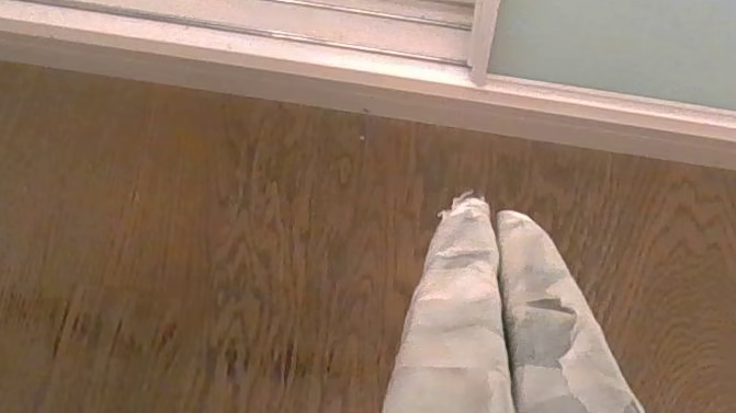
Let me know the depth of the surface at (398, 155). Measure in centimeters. 74.8 cm.
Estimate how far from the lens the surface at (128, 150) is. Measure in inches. 30.0 in.
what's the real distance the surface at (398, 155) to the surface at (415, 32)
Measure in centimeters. 12.4 cm.
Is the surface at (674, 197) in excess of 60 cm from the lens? Yes.
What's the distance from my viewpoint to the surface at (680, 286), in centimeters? 68.4 cm.
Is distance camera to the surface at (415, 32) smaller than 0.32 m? No.
